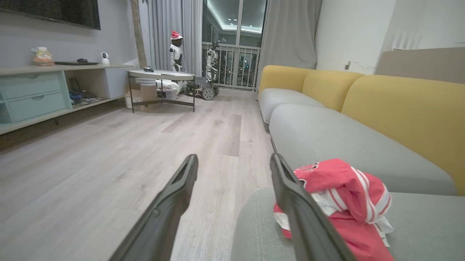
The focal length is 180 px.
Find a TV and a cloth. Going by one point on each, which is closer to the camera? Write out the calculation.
TV: pixel (73, 12), depth: about 174.5 cm
Cloth: pixel (351, 195), depth: about 28.4 cm
Compare the depths: 28.4 < 174.5
Answer: cloth
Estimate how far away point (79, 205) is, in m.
0.816
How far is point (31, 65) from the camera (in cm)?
145.2
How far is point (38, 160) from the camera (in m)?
1.110
